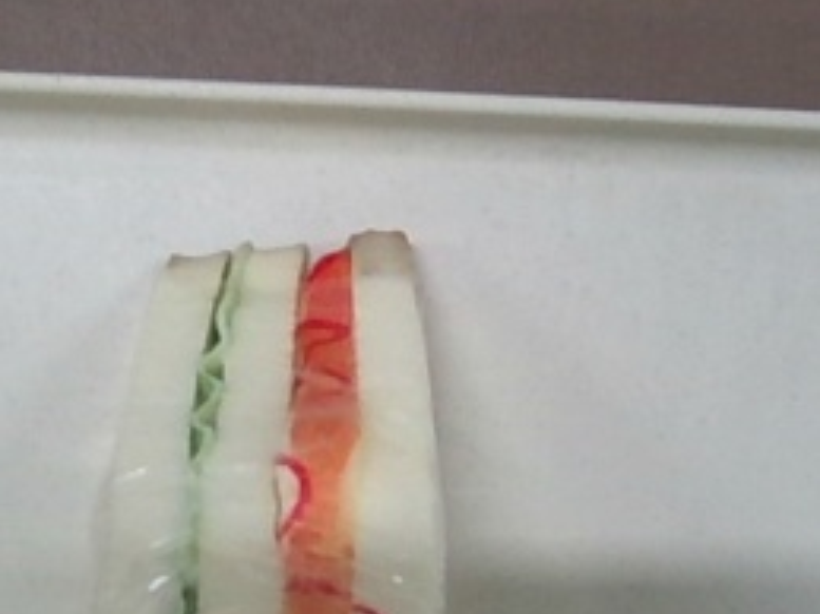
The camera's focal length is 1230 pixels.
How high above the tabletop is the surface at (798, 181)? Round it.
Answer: It's 0 inches up.
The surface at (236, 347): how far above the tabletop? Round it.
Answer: It's 1 inch up.
